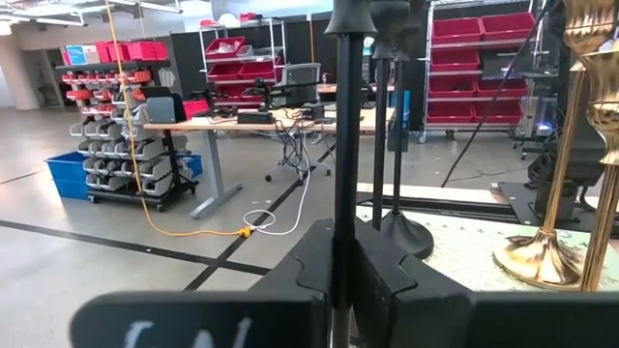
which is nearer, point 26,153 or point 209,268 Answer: point 209,268
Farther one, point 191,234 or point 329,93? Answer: point 329,93
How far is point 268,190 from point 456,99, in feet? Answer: 9.0 ft
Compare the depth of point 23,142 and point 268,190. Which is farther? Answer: point 23,142
